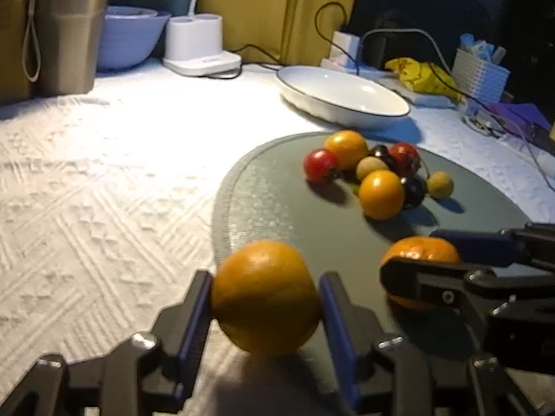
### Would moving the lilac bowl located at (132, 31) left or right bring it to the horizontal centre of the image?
Right.

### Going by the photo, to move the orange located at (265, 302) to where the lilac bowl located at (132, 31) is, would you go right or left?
Left.

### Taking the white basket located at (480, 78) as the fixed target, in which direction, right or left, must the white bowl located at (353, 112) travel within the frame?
Right.

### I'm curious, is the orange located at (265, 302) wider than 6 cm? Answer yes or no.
No.

